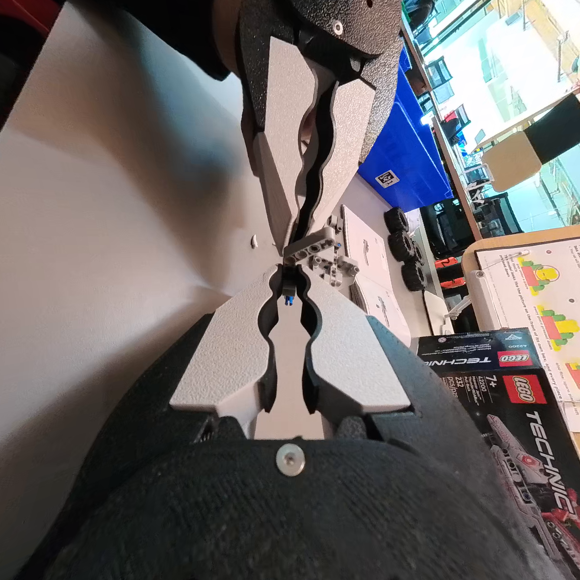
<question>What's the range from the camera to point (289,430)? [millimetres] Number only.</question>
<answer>178</answer>
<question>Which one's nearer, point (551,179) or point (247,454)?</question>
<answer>point (247,454)</answer>
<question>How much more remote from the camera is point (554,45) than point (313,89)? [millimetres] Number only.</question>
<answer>4047</answer>
